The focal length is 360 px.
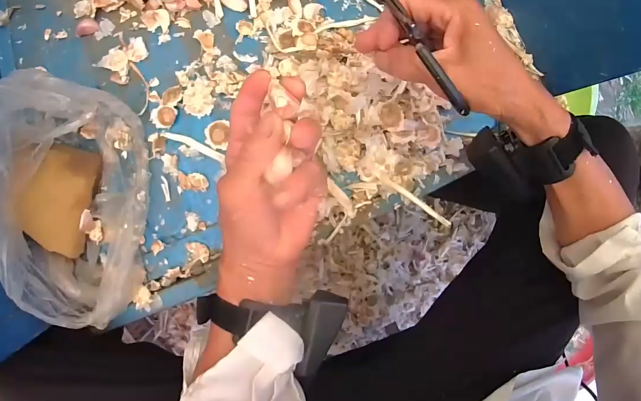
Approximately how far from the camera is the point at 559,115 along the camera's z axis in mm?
204

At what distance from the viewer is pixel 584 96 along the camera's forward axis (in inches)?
24.81

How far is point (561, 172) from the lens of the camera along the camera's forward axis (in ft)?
0.715

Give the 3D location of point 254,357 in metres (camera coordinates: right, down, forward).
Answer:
(-0.043, 0.110, 0.230)

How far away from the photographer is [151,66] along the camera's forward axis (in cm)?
31.1

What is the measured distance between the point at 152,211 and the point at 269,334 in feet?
0.555

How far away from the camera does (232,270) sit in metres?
0.251

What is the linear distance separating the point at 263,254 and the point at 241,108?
10.1 cm

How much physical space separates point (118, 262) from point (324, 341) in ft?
0.614

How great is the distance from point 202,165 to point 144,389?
0.216 meters

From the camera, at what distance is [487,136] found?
271 millimetres

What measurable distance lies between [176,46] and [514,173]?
332 mm

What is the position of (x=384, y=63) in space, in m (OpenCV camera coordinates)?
(0.047, -0.095, 0.238)

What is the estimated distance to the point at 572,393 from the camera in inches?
11.25

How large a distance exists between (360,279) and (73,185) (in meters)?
0.427

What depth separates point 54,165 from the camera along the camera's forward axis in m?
0.259

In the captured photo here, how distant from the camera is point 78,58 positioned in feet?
0.964

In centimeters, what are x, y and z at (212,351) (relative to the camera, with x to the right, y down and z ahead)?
(-7.9, 11.6, 24.8)
